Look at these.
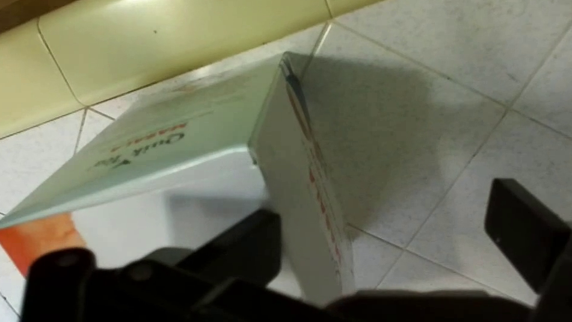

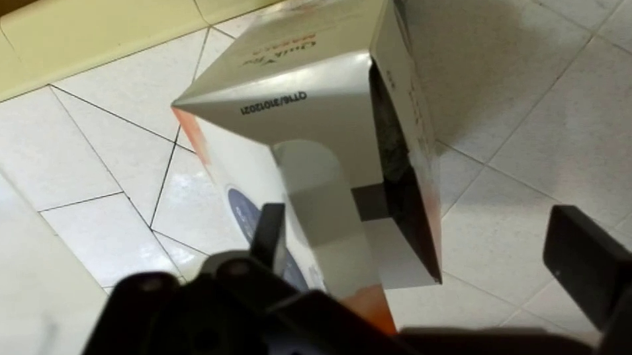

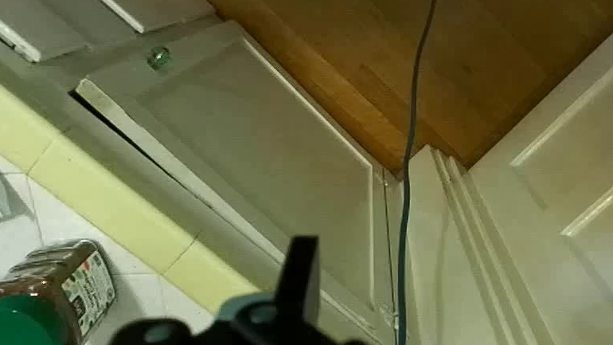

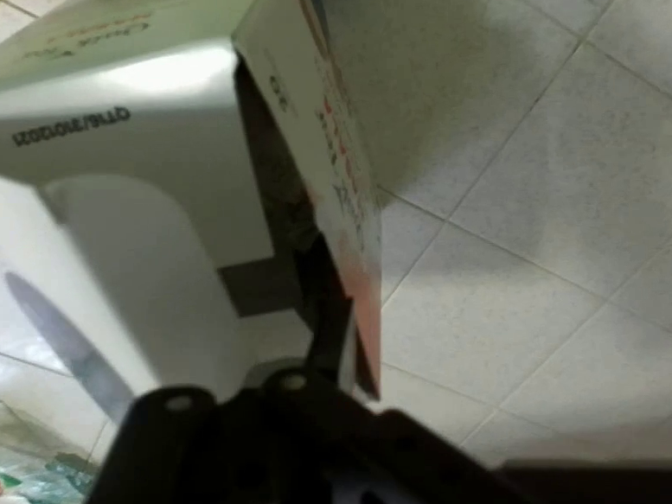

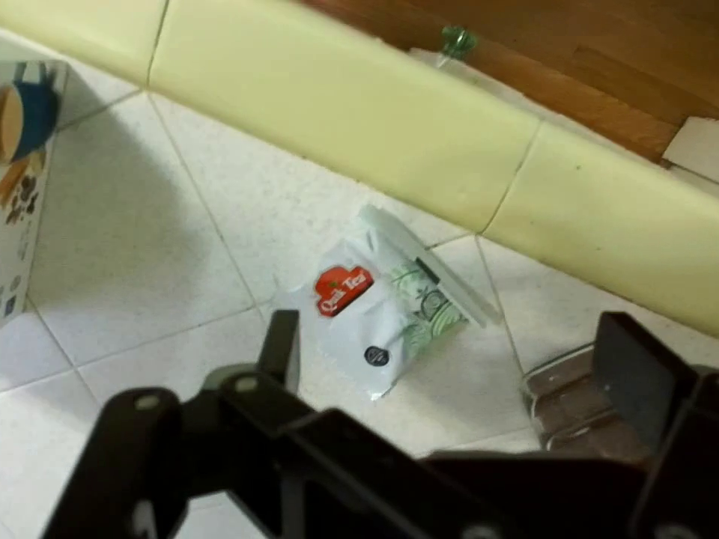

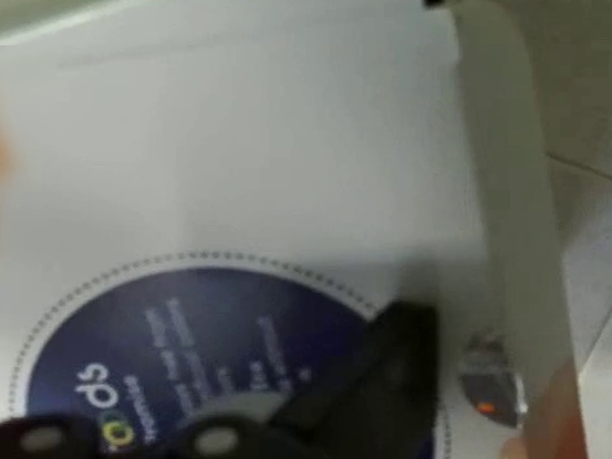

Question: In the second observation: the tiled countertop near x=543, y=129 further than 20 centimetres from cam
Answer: Yes

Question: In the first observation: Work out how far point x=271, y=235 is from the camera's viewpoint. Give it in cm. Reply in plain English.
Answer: Roughly 13.3 centimetres from the viewpoint.

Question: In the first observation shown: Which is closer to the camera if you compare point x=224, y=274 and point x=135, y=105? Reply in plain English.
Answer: Pretty sure it's point x=224, y=274.

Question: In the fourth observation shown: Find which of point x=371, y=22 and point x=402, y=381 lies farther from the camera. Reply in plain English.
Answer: The farther one is point x=402, y=381.

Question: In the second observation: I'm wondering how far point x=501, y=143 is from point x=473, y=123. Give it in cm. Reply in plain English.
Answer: Just about 2.6 centimetres.

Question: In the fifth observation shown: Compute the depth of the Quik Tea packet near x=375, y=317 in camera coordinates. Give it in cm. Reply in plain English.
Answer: The camera is 25.7 centimetres from the Quik Tea packet near x=375, y=317.

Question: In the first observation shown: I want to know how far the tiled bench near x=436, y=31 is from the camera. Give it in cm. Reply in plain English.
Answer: I'd estimate 22.4 centimetres.

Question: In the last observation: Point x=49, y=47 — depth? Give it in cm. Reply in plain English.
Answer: It's 13.6 centimetres away.

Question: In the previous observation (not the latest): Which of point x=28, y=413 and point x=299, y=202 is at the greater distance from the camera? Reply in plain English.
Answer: Probably point x=28, y=413.

